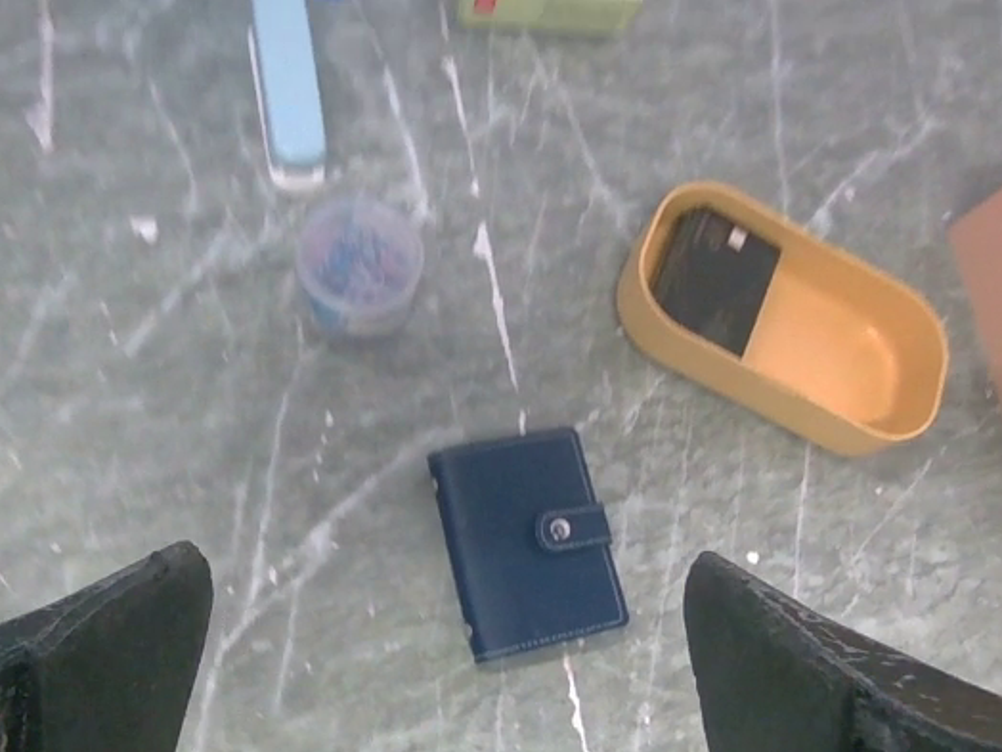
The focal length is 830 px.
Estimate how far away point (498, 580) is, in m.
0.395
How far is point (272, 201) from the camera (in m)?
0.443
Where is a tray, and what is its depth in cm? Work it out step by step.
Pixel: (838, 353)
Endpoints: (640, 244), (938, 412)
Apparent span = √((938 - 640)² + (412 - 244)²) = 342 px
Real span ≈ 19.2 cm
Distance = focal length · real span / apparent span = 830 · 19.2 / 342 = 46.6 cm
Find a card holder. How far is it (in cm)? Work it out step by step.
Pixel: (528, 544)
Endpoints: (504, 437), (553, 646)
Apparent span = √((553 - 504)² + (646 - 437)²) = 215 px
Real span ≈ 10.5 cm
Distance = focal length · real span / apparent span = 830 · 10.5 / 215 = 40.5 cm
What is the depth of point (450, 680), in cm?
39.4
